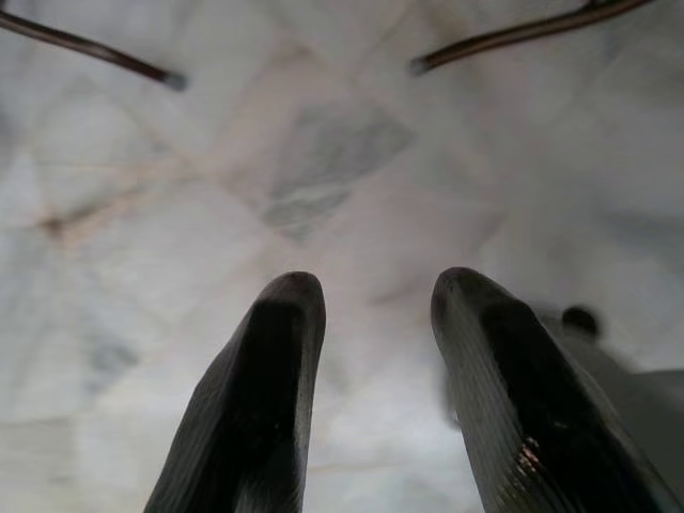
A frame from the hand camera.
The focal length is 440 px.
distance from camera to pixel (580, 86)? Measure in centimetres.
73.6 cm.
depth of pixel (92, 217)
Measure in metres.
0.755 m.
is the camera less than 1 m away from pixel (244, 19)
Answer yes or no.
Yes.
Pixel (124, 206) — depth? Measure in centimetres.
75.0 cm.
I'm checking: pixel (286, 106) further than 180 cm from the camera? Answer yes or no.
No.
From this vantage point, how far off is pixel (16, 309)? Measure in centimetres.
76.9 cm.
